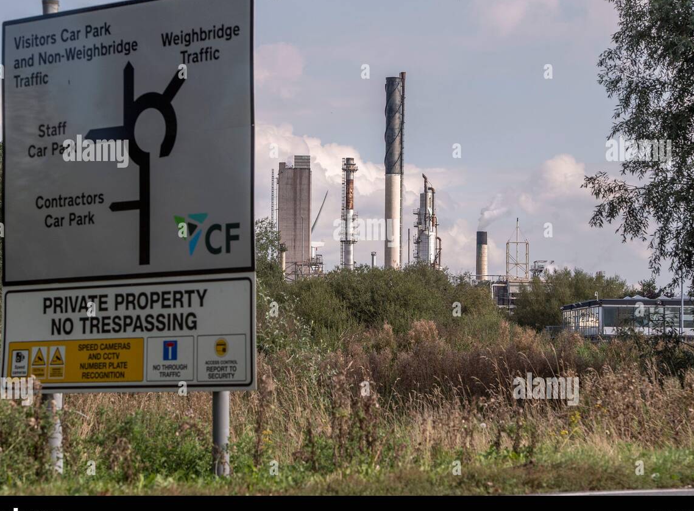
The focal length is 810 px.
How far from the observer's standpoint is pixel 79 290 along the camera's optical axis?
24.4 ft

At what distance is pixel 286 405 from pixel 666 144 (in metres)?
14.0

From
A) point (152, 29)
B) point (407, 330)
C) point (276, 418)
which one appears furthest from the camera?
point (407, 330)

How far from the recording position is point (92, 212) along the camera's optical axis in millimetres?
7469

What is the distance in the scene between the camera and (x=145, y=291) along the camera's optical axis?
716 centimetres

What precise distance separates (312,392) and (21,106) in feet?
23.5

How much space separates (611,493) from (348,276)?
4622 cm

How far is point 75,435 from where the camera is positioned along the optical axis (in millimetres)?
8223

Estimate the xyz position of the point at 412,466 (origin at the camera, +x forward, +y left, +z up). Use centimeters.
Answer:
(753, -61, -196)

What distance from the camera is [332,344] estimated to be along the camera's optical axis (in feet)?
119

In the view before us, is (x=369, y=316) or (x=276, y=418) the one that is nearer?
(x=276, y=418)

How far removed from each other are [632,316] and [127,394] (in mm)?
15255

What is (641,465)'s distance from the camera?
7.65 metres

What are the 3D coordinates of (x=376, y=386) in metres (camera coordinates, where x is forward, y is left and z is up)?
(21.69, -0.80, -3.50)

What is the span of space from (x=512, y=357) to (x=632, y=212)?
21.9 feet

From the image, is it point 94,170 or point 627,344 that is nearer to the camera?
point 94,170

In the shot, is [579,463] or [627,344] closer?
[579,463]

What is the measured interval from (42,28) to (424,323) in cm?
3159

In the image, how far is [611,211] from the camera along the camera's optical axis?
22.3m

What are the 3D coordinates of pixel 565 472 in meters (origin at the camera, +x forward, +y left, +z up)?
(7.29, -1.98, -1.96)

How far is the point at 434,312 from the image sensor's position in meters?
52.7

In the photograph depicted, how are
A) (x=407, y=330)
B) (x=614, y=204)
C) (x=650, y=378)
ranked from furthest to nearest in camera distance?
1. (x=407, y=330)
2. (x=614, y=204)
3. (x=650, y=378)

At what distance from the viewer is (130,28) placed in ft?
24.4
